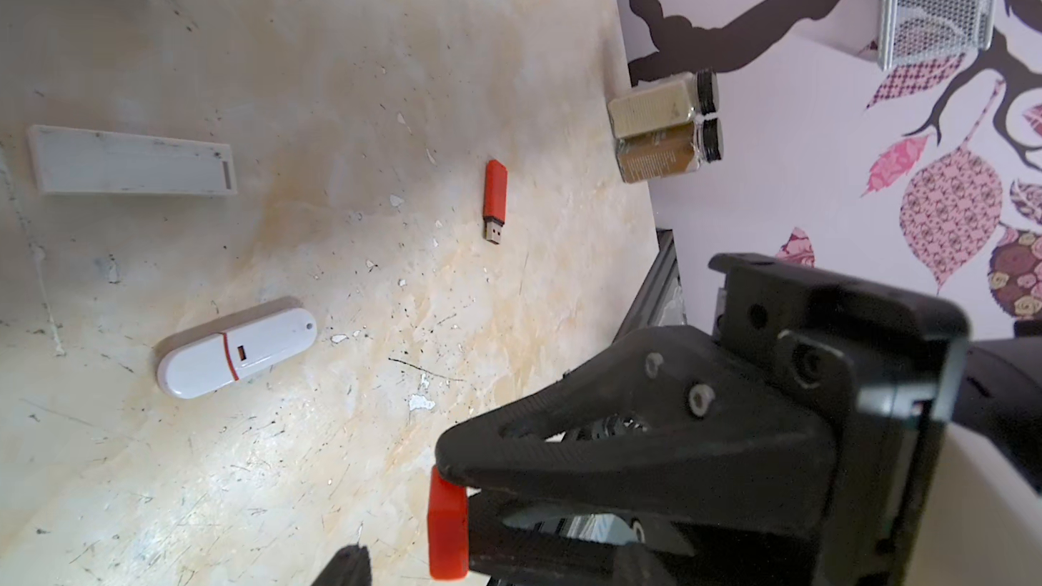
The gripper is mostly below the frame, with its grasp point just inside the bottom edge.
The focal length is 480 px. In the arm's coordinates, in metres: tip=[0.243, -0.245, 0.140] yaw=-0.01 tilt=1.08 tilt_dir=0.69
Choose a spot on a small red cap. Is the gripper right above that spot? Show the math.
Small red cap: at (447, 537)
Going straight down, the gripper lands at: (190, 488)
Offset right in the image ≈ 0.000 m
Offset up in the image ≈ 0.005 m (as if seen from straight overhead; perspective puts the point's pixel below the landing spot)
Image right, in the arm's axes = (cos(yaw), sin(yaw)) = (cos(-0.01), sin(-0.01)) = (1.000, -0.010)
Image up, in the arm's axes = (-sin(yaw), cos(yaw)) = (0.010, 1.000)
Move = offset right · image right + offset up · image up = 0.000 · (1.000, -0.010) + 0.005 · (0.010, 1.000) = (0.000, 0.005) m
Goal = tip + move = (0.243, -0.245) + (0.000, 0.005) = (0.243, -0.240) m
Length of the move = √(0.000² + 0.005²) = 0.005 m
Lined up (within 0.02 m)? 0.005 < 0.02, so yes
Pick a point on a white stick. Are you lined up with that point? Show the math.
White stick: at (237, 352)
Going straight down, the gripper lands at: (190, 488)
Offset right in the image ≈ 0.009 m
Offset up in the image ≈ 0.045 m
Image right, in the arm's axes = (cos(yaw), sin(yaw)) = (cos(-0.01), sin(-0.01)) = (1.000, -0.010)
Image up, in the arm's axes = (-sin(yaw), cos(yaw)) = (0.010, 1.000)
Move = offset right · image right + offset up · image up = 0.009 · (1.000, -0.010) + 0.045 · (0.010, 1.000) = (0.009, 0.045) m
Goal = tip + move = (0.243, -0.245) + (0.009, 0.045) = (0.252, -0.200) m
Length of the move = √(0.009² + 0.045²) = 0.046 m
Lined up (within 0.02 m)? 0.046 ≥ 0.02, so no
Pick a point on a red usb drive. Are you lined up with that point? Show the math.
Red usb drive: at (496, 196)
Going straight down, the gripper lands at: (190, 488)
Offset right in the image ≈ 0.180 m
Offset up in the image ≈ 0.150 m
Image right, in the arm's axes = (cos(yaw), sin(yaw)) = (cos(-0.01), sin(-0.01)) = (1.000, -0.010)
Image up, in the arm's axes = (-sin(yaw), cos(yaw)) = (0.010, 1.000)
Move = offset right · image right + offset up · image up = 0.180 · (1.000, -0.010) + 0.150 · (0.010, 1.000) = (0.181, 0.148) m
Goal = tip + move = (0.243, -0.245) + (0.181, 0.148) = (0.424, -0.097) m
Length of the move = √(0.181² + 0.148²) = 0.234 m
Lined up (within 0.02 m)? 0.234 ≥ 0.02, so no
